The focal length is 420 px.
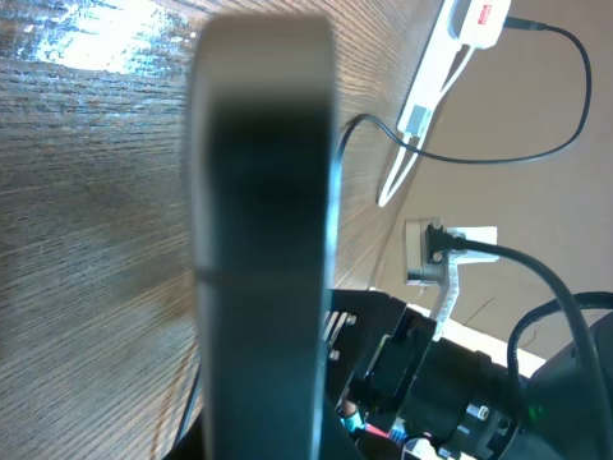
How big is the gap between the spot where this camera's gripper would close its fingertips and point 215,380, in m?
0.045

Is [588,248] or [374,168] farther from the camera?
[588,248]

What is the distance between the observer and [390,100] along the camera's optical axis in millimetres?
376

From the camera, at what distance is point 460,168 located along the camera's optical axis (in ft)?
2.799

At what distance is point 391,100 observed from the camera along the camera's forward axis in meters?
0.381

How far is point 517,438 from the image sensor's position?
22.1 centimetres

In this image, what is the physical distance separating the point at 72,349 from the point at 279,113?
0.116m

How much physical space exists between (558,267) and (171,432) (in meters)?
0.925

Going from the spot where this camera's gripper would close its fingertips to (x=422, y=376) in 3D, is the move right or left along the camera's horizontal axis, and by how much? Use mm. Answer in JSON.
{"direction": "right", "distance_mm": 71}

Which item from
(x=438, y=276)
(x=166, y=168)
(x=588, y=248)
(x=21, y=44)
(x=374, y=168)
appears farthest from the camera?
(x=588, y=248)

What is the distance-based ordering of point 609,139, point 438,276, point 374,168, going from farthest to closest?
point 609,139 > point 374,168 > point 438,276

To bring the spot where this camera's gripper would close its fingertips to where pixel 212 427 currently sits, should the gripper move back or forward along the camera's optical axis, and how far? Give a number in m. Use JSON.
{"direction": "back", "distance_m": 0.039}

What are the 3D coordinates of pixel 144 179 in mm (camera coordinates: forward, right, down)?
(121, -49, -15)

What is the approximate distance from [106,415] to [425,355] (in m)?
0.163

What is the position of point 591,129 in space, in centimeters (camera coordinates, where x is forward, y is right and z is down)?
(76.3, 49.9, -17.6)

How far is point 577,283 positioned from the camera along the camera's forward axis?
0.828m

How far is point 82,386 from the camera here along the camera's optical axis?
0.132 m

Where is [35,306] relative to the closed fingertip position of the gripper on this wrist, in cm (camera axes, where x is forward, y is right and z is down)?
(0.7, -6.2, -1.4)

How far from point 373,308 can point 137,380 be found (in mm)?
124

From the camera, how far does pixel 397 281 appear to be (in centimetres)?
95.1

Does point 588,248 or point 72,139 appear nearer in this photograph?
point 72,139

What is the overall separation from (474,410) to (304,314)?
21.6 centimetres

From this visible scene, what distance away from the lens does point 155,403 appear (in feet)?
0.615

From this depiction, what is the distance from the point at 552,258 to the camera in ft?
2.733

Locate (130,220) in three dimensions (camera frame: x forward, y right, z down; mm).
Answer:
(123, -54, -3)

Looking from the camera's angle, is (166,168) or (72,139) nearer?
(72,139)

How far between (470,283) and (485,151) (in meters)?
0.274
